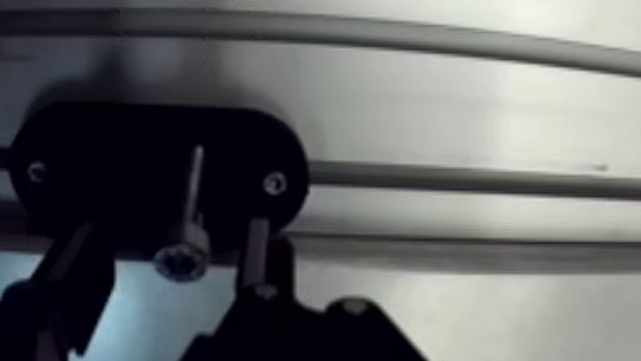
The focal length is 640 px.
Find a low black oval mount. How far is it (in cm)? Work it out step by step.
Location: (100, 156)
Edges: (11, 173), (308, 187)
Span in the image = √((308 - 11)² + (187 - 173)²) = 297 px
Physical span ≈ 10.3 cm
Depth = focal length · physical span / span in the image = 640 · 10.3 / 297 = 22.2 cm
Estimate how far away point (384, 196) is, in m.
0.227
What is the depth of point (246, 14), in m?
0.202
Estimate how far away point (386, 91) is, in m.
0.210
